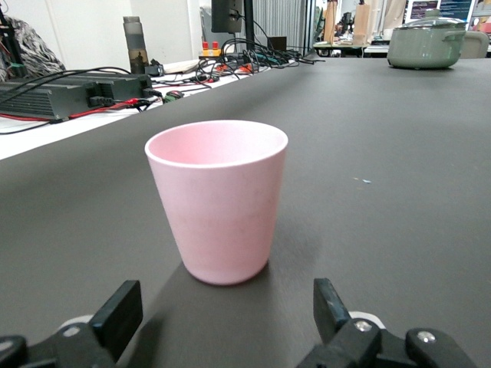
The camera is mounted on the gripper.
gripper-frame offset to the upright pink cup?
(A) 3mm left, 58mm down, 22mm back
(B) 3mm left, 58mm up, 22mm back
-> B
